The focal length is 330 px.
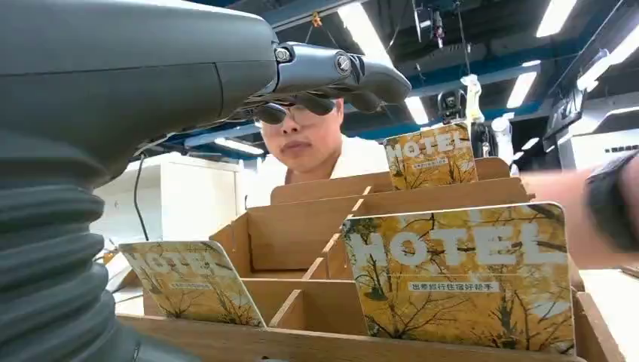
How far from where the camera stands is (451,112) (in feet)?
6.152

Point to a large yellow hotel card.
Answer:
(463, 280)

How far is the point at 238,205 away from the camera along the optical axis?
72.7 centimetres

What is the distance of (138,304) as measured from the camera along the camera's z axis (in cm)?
46.6

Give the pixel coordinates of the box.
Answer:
(301,219)

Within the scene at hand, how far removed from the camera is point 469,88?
70.13 inches
